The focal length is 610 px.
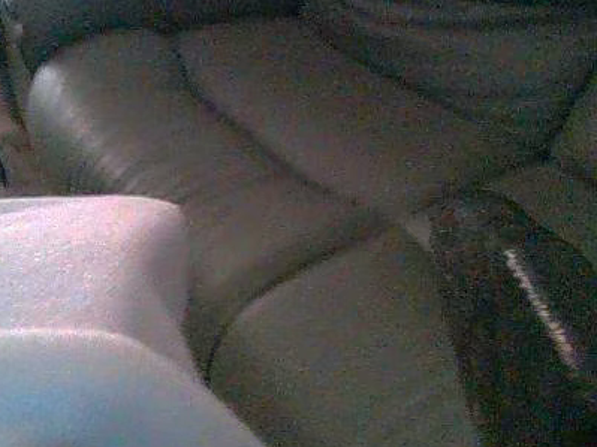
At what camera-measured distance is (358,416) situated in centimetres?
48.3

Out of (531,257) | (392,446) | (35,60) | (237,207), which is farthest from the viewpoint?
(35,60)

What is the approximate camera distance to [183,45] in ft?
2.86

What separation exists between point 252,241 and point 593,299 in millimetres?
533

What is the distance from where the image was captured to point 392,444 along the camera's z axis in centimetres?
46.7

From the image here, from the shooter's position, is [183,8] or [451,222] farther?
[183,8]

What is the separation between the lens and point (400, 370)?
50.9 cm

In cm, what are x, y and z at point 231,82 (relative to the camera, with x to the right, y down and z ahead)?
(-9.4, -19.5, 81.3)

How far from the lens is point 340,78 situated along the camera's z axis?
33.87 inches

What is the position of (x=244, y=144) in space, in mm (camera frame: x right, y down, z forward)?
(-68, -98, 731)

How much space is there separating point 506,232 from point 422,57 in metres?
0.82

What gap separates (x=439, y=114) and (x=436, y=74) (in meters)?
0.06

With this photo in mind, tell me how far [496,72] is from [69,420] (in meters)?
0.83

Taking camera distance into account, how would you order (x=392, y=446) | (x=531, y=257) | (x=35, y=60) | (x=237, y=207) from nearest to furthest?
(x=531, y=257), (x=392, y=446), (x=237, y=207), (x=35, y=60)

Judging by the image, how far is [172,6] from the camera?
2.908 ft

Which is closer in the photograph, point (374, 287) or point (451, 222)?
point (451, 222)

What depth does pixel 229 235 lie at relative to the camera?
23.68 inches

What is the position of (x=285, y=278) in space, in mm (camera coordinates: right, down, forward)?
(-14, 51, 573)

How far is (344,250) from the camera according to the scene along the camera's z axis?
1.983 ft

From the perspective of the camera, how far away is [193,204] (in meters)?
0.63

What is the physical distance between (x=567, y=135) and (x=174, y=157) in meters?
0.50

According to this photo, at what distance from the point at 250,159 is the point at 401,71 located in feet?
1.00

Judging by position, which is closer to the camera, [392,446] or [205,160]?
[392,446]
